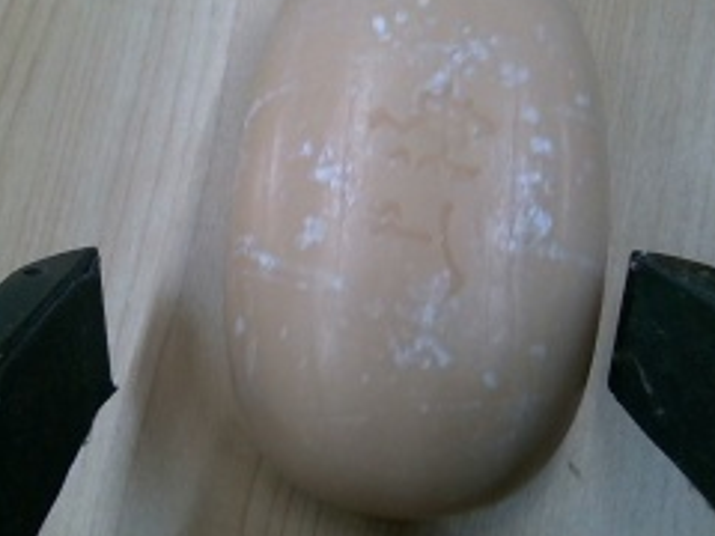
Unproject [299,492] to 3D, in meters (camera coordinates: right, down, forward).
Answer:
(-0.010, 0.039, 0.110)

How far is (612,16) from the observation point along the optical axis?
12.7cm

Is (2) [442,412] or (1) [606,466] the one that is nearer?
(2) [442,412]

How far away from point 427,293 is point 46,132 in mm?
79

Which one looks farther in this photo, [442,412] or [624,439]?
[624,439]

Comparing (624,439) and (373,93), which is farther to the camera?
(624,439)

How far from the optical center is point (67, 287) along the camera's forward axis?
8.0cm

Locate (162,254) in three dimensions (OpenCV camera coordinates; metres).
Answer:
(-0.035, -0.002, 0.114)

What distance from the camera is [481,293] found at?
0.088 meters

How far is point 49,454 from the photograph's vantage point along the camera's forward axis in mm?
73

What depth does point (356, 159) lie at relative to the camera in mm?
90

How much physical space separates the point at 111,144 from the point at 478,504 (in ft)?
0.289

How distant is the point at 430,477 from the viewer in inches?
3.51

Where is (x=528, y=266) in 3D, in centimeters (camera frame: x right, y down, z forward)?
(2.3, 0.0, 9.0)

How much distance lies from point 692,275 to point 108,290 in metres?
0.091

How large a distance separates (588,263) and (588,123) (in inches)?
0.80

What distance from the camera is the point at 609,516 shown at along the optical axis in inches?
4.43

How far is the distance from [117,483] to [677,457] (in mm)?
86

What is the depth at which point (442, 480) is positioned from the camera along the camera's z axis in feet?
0.294

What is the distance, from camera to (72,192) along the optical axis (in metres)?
0.116

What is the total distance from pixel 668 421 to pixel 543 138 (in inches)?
1.61
